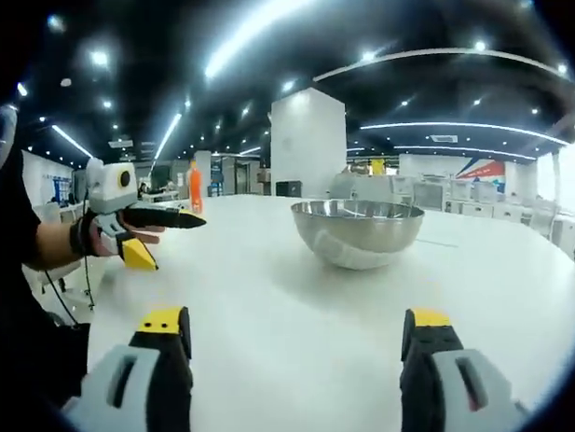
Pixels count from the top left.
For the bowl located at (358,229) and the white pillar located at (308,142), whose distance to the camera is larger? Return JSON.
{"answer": "white pillar"}
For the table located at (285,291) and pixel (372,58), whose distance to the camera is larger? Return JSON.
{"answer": "pixel (372,58)"}
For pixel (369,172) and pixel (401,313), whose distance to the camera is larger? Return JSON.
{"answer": "pixel (369,172)"}
